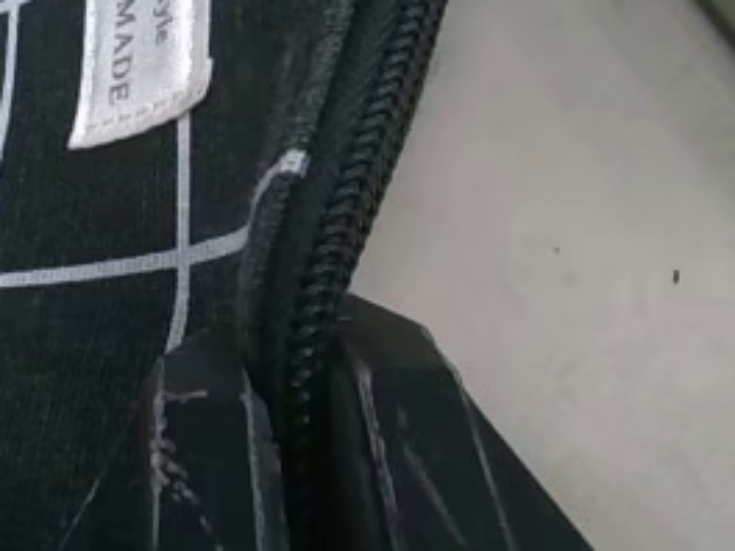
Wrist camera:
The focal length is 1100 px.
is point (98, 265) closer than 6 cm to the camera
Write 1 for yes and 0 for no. 0
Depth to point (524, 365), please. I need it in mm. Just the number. 146
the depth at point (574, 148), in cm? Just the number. 16.8
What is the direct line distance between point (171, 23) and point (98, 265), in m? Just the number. 0.030
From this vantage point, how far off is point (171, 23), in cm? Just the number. 12.9
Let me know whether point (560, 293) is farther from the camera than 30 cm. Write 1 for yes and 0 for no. 0
